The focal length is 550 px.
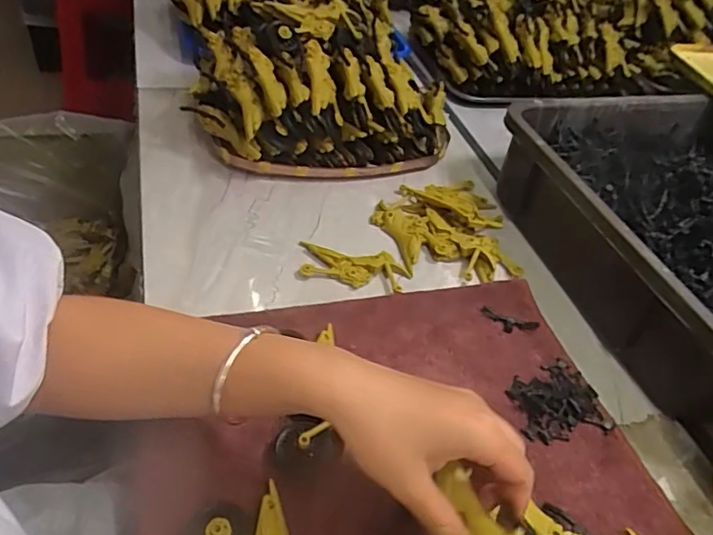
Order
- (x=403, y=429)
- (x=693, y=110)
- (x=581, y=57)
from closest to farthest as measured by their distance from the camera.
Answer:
(x=403, y=429)
(x=693, y=110)
(x=581, y=57)

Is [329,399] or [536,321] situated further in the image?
[536,321]

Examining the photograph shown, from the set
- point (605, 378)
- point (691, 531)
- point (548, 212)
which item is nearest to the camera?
point (691, 531)

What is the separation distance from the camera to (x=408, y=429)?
0.904 ft

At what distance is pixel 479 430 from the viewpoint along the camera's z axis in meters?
0.278

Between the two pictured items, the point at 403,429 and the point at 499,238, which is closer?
the point at 403,429

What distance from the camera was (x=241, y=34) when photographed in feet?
2.022

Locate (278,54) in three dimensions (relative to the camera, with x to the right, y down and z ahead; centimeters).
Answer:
(-7.9, -21.6, 55.6)

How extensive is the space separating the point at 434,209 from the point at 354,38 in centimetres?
20.5

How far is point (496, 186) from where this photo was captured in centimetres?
64.4

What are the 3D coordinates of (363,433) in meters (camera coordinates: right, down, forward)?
(0.004, 0.084, 0.276)

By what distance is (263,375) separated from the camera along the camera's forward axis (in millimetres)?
289

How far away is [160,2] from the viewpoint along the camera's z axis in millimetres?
807

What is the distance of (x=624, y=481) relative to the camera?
1.261 feet

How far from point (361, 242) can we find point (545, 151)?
0.196 metres

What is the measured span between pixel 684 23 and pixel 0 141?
102.7 centimetres

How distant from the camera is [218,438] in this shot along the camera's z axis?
14.51 inches

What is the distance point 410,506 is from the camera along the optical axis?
28.1cm

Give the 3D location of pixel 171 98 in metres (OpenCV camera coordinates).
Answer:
(-0.226, -0.205, 0.666)

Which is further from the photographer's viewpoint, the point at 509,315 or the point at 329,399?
the point at 509,315

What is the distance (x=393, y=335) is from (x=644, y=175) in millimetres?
289

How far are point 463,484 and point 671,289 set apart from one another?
219 millimetres

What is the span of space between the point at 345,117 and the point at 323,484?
0.374m
